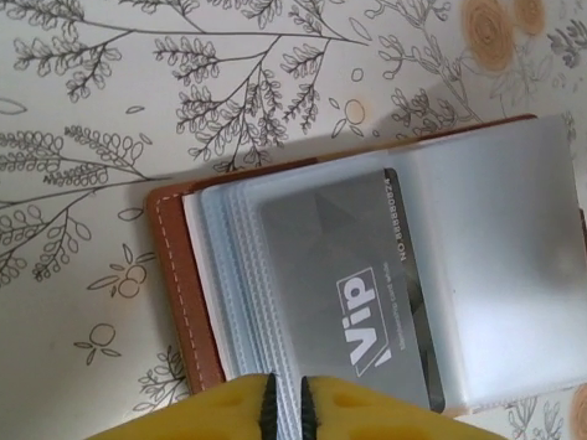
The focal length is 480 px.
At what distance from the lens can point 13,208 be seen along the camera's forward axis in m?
0.107

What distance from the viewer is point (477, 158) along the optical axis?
0.549ft

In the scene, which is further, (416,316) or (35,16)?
(416,316)

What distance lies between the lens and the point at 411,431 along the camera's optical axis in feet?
0.230

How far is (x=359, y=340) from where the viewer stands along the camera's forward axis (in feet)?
0.479

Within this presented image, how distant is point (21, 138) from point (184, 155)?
0.131 ft

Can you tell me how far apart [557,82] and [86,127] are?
240mm

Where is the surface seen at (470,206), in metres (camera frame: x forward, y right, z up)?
(0.169, 0.062, 0.005)

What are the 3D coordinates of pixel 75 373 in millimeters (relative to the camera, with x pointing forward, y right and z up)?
(113, -52, -37)

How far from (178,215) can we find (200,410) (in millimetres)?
60

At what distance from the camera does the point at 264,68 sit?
14.9 centimetres

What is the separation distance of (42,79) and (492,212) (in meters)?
0.144

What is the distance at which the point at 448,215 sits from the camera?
16.7cm

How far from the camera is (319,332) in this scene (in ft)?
0.452

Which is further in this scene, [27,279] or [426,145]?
[426,145]

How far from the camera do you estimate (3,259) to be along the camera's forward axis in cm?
10.6

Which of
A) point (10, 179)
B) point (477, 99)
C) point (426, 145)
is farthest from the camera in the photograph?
point (477, 99)

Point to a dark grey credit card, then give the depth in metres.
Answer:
[339, 281], 0.143 metres
